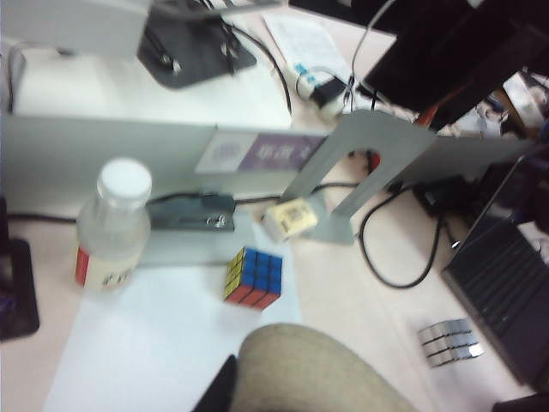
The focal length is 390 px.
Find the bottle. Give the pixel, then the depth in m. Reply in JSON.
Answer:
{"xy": [112, 225], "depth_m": 0.355}

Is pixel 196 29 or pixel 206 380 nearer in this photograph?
pixel 206 380

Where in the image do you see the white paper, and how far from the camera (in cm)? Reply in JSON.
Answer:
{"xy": [164, 344], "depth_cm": 45.5}

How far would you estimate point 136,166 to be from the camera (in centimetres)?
33.2

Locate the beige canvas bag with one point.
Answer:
(318, 374)

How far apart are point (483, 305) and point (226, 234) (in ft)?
1.709

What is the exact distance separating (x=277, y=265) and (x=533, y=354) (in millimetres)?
570

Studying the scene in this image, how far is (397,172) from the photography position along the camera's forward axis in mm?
621

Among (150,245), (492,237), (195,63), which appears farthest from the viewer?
(492,237)

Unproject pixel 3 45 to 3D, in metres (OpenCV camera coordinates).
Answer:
(-0.343, -0.199, 0.477)

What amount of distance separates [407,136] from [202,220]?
31.4 centimetres

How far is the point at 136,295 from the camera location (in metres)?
0.471

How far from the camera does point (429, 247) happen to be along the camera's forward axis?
0.797m

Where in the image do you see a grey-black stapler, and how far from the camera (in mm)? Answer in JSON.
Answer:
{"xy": [190, 211], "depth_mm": 529}

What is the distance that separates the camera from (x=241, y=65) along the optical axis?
744 mm

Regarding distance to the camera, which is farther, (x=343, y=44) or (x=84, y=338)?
(x=343, y=44)

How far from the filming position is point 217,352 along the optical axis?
0.477 m

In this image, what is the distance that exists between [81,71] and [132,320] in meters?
0.364

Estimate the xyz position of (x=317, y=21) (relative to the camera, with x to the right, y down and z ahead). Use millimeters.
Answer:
(103, -530, 1118)

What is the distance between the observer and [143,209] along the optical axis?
1.189 ft

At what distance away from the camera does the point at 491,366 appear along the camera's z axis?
68.8 cm
